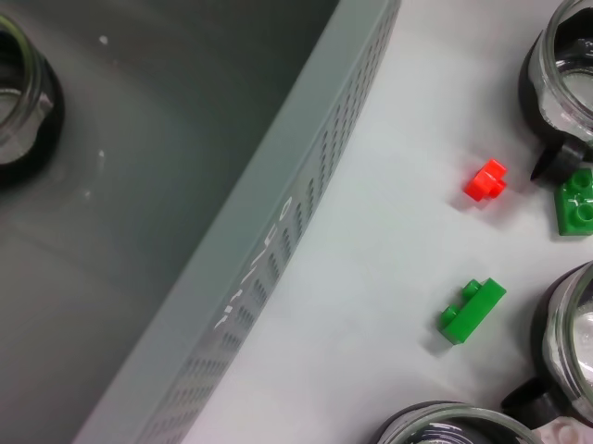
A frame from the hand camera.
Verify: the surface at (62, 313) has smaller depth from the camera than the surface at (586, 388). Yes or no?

No.

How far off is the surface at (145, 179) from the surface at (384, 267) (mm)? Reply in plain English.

My estimate is 126 millimetres.

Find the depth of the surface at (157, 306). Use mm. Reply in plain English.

It's roughly 267 millimetres from the lens.

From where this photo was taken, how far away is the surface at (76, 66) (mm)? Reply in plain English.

It's about 299 millimetres away.

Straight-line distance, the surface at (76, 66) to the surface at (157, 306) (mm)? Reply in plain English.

~136 millimetres

